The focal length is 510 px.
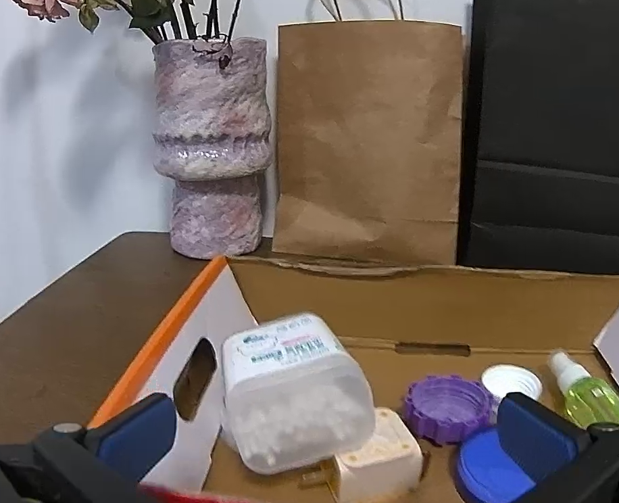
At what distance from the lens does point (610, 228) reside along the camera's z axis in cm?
47.0

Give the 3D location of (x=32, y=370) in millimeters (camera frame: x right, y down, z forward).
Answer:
(-219, 90, 347)

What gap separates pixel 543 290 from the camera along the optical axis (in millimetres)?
356

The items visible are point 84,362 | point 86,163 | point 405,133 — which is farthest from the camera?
point 86,163

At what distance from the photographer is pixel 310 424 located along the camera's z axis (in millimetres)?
223

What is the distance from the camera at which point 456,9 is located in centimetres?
53.0

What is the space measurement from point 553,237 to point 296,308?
290 millimetres

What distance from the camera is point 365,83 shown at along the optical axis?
526 mm

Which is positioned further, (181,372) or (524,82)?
(524,82)

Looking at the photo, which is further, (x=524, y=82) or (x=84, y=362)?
(x=524, y=82)

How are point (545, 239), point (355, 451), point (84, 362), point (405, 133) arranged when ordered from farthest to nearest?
point (405, 133) > point (545, 239) > point (84, 362) > point (355, 451)

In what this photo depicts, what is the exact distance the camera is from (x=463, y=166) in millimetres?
534

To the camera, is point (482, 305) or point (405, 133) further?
point (405, 133)

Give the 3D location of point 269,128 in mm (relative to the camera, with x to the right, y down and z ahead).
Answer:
(-45, -138, 557)

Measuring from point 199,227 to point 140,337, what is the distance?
0.182 metres

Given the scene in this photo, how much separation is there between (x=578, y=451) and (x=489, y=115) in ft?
1.418

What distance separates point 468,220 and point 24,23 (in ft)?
2.263

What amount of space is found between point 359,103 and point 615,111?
0.276m

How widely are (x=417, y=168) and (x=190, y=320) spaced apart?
12.91 inches

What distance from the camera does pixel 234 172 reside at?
1.717ft

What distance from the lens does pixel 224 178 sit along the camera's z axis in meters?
0.541

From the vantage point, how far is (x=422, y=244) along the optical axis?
0.546 m

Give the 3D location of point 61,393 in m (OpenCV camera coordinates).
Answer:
(-0.180, 0.100, 0.323)
